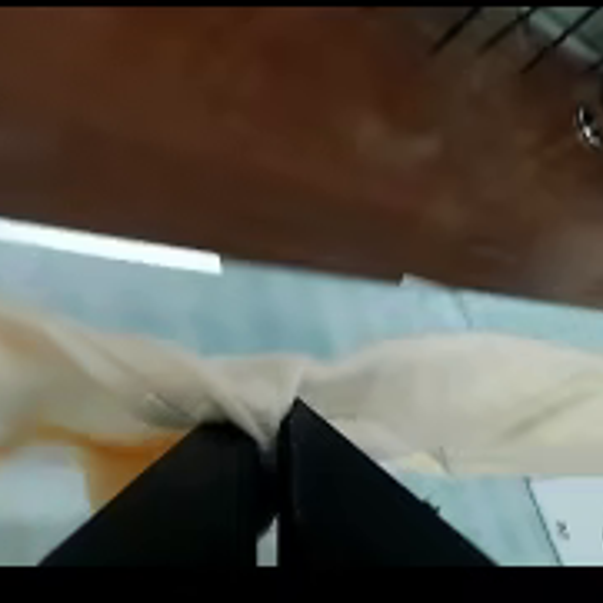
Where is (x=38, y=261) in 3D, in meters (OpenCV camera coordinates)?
(-0.209, -0.032, 0.631)

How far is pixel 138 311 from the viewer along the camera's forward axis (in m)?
0.688

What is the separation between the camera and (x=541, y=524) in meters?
0.965

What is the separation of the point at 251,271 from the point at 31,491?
325mm

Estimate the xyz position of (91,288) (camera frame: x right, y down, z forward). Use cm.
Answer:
(-17.4, -1.1, 66.0)

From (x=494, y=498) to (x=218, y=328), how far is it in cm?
40.1

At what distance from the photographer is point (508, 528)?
917 millimetres

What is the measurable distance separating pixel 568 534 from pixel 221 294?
1.792 ft

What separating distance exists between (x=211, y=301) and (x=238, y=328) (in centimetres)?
3.7

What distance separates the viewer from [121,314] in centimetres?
67.4

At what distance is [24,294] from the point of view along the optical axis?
61.4 centimetres

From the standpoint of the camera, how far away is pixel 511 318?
114.9cm

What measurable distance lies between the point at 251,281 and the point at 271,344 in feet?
0.221

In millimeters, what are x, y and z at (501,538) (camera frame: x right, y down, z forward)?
(223, 264, 901)

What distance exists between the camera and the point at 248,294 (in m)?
0.793

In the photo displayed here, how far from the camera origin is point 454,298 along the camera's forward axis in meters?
1.064

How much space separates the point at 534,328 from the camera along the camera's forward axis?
1.187 m

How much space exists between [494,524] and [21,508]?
548 millimetres
